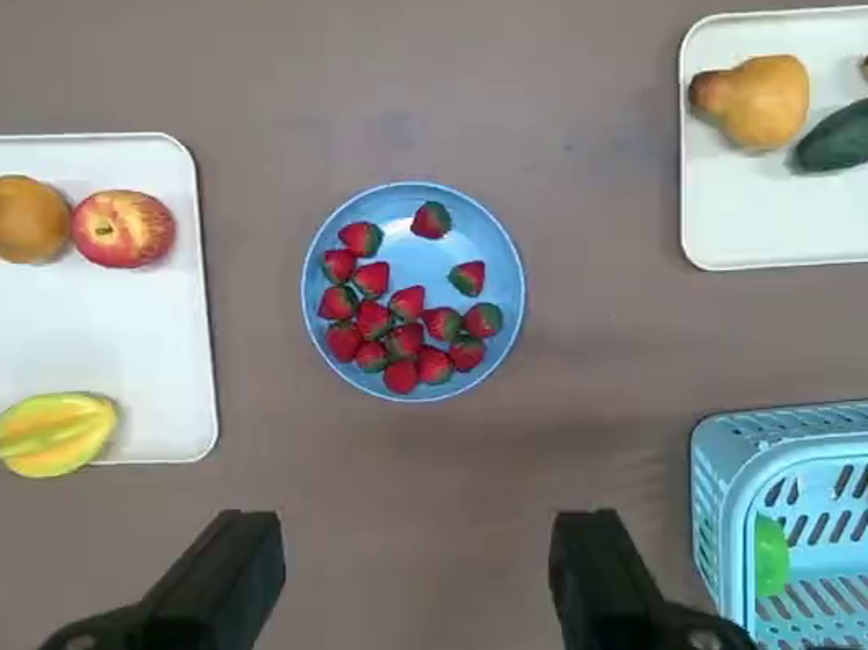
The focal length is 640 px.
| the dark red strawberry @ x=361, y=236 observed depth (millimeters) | 548 |
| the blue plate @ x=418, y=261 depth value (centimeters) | 57.6 |
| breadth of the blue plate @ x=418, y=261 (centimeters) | 19.9 |
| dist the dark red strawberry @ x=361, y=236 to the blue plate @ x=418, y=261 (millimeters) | 58 |
